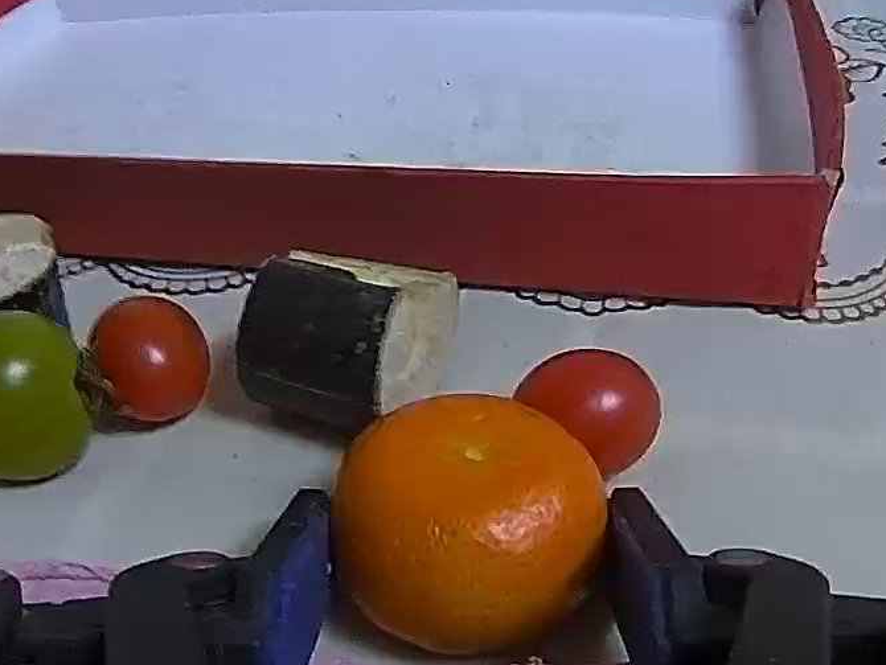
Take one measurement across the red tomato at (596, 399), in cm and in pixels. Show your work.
Physical size ≈ 2.4 cm
Edge pixels: (549, 358), (650, 445)
Apparent size = √((650 − 549)² + (445 − 358)²) = 133 px
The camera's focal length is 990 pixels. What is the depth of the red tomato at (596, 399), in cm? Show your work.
Depth = focal length × physical size ÷ apparent size = 990 × 2.4 ÷ 133 = 17.9 cm
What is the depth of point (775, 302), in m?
0.22
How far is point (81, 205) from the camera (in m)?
0.24
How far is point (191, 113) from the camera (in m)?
0.32
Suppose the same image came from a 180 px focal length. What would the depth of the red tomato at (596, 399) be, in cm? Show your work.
Depth = focal length × physical size ÷ apparent size = 180 × 2.4 ÷ 133 = 3.2 cm
